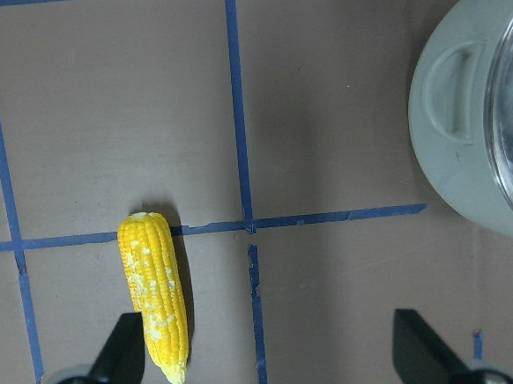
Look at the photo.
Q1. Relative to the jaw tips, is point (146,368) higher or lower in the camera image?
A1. Point (146,368) is lower in the camera image.

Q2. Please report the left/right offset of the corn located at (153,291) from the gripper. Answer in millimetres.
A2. 88 millimetres left.

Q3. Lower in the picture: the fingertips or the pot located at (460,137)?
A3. The fingertips are lower in the picture.

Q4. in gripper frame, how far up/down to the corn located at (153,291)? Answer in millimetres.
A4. Move the gripper 76 millimetres down.

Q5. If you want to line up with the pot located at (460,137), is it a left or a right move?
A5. The pot located at (460,137)? right.

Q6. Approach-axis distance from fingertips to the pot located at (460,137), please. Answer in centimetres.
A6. Approx. 13.6 centimetres.

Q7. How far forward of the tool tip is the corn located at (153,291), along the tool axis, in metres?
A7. 0.211 metres from the fingertips.

